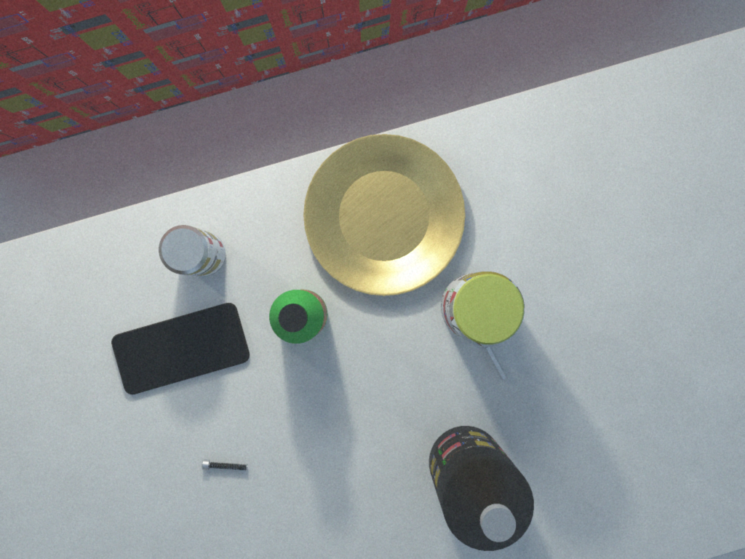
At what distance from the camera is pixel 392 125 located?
199.6 cm

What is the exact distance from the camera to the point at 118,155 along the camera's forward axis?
1996mm

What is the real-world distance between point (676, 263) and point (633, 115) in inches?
7.26

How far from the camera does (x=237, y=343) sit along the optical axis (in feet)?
3.846

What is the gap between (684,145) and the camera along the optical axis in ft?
3.880

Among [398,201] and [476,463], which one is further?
[398,201]

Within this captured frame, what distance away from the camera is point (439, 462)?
42.01 inches

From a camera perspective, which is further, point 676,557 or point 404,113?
point 404,113

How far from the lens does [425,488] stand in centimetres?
117.9

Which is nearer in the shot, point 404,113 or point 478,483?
point 478,483

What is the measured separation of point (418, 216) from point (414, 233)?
0.021 meters

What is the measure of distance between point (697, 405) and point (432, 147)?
443mm

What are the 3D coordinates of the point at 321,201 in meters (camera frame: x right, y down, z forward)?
(-0.060, -0.092, 1.168)

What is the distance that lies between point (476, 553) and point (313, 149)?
3.404 ft

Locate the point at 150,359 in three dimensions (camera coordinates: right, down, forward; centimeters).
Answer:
(-26.4, 9.6, 117.2)

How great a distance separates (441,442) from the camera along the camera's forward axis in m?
1.136

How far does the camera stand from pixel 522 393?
1.180 m
